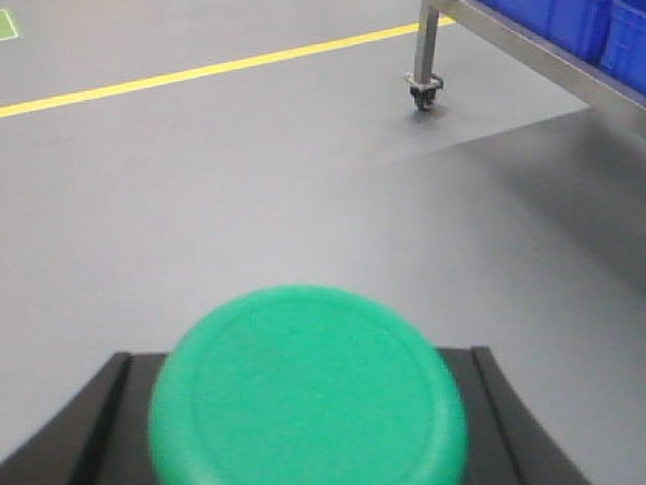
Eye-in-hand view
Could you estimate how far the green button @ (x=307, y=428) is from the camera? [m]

0.09 meters

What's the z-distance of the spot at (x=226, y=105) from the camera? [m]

2.19 meters

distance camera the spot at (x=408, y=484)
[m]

0.09 meters

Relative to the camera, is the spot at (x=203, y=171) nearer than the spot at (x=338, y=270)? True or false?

false

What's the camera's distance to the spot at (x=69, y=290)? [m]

1.57 meters

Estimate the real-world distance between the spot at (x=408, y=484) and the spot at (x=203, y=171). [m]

1.87 meters

